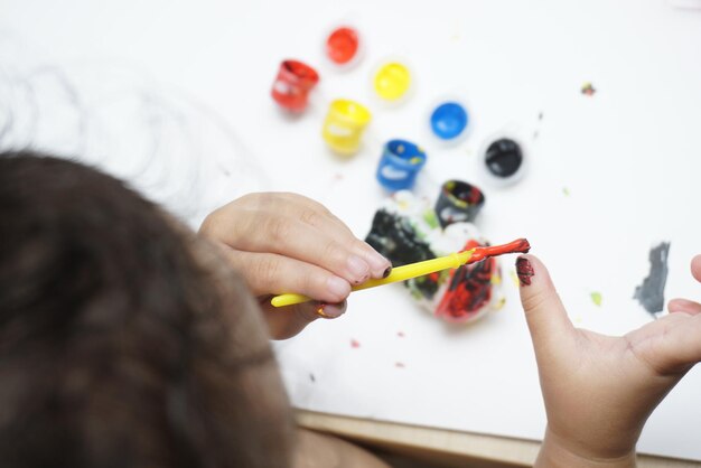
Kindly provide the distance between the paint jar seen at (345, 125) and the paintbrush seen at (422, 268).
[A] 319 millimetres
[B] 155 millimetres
[B] 155 millimetres
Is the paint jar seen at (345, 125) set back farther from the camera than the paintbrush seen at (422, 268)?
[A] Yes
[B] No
[A] Yes
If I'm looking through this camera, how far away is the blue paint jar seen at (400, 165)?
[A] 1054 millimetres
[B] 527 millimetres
[B] 527 millimetres
